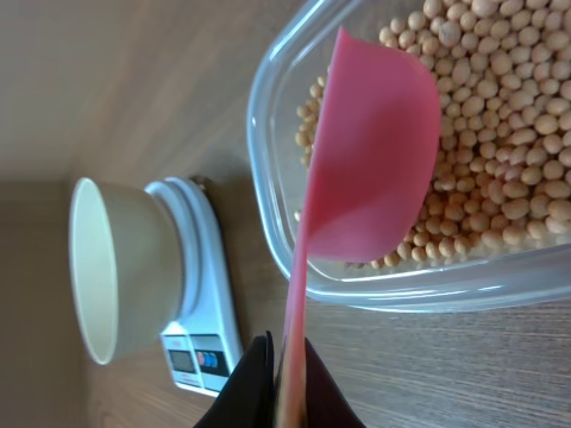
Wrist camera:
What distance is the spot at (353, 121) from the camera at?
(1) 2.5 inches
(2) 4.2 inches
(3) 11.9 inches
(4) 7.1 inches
2
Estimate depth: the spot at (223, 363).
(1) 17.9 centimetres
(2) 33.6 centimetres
2
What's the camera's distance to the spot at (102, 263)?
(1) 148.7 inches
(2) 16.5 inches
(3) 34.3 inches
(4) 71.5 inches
2
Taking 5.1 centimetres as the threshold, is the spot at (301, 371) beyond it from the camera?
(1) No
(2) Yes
2
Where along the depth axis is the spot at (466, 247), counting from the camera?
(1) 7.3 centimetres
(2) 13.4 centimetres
2
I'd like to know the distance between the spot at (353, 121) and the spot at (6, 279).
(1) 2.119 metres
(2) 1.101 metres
2
